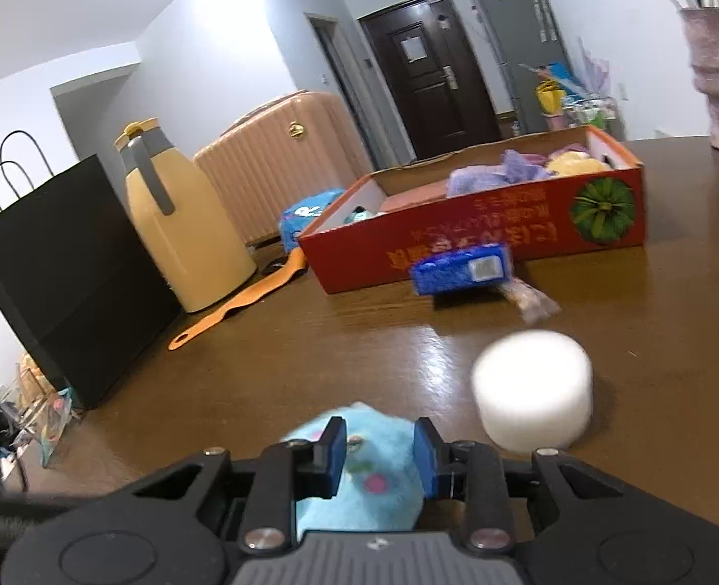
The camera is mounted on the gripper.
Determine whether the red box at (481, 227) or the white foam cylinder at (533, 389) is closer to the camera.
The white foam cylinder.
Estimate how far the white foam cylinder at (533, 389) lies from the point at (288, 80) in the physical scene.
116.6 in.
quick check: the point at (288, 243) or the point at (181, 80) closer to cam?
The point at (288, 243).
